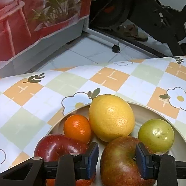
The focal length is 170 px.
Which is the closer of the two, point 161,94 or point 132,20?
point 161,94

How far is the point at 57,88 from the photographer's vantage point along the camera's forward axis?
293mm

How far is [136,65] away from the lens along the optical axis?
0.35 meters

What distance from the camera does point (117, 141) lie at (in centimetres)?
16.2

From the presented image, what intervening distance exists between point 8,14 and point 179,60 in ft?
2.24

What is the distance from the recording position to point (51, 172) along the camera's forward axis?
94 mm

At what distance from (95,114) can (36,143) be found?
0.315 feet

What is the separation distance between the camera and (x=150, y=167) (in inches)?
3.82

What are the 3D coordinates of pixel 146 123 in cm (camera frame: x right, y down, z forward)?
(6.6, 3.8, 20.5)

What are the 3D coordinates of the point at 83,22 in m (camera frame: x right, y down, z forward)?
(-0.077, -0.499, 1.160)

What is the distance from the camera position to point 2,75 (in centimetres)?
80.2

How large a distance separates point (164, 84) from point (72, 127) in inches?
7.93

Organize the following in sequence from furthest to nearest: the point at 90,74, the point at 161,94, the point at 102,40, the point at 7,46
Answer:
the point at 102,40 → the point at 7,46 → the point at 90,74 → the point at 161,94

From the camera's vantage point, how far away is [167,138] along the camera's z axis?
7.61 inches

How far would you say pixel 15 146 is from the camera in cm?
21.9

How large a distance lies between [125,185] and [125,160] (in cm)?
2.3

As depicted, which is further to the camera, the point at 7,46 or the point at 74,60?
the point at 74,60
